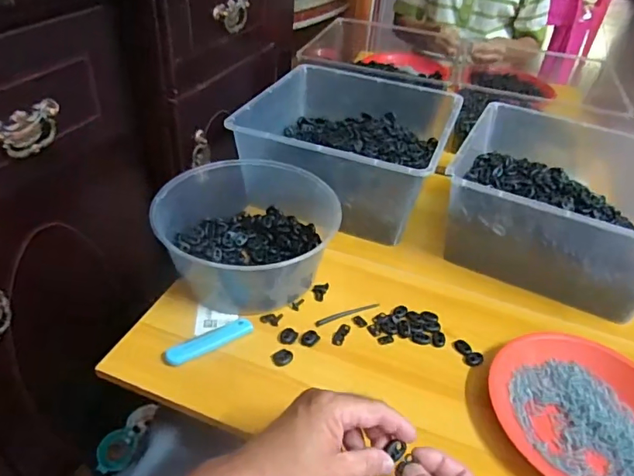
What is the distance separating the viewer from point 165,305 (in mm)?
599

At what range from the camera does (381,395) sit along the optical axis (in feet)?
1.746

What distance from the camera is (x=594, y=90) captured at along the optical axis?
1.181m

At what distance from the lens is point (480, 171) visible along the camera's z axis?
744 mm

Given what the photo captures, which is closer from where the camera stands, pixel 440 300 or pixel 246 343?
pixel 246 343

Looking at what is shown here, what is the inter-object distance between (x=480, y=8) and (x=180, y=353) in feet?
4.325

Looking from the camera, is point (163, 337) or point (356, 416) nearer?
point (356, 416)

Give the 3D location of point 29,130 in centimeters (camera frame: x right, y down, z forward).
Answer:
(-29.1, -10.9, 49.8)

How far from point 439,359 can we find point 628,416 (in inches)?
7.77

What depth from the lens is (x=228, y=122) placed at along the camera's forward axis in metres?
0.699

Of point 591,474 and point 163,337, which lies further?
point 163,337

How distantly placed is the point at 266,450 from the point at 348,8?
66.26 inches

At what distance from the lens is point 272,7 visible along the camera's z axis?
83.0 centimetres

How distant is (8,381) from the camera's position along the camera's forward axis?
24.00 inches

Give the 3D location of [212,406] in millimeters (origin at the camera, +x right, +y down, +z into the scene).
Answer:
(-107, 172, 503)

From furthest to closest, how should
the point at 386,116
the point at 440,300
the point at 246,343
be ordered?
the point at 386,116 > the point at 440,300 > the point at 246,343

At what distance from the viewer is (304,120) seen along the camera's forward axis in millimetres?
921

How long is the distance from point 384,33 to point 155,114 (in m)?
1.470

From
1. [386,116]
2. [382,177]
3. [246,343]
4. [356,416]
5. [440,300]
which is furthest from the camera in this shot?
[386,116]

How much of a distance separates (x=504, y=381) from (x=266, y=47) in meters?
0.654

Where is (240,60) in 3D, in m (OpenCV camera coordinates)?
(-0.122, -0.285, 0.787)

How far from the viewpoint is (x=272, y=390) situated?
1.706 feet

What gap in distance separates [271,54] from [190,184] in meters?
0.353
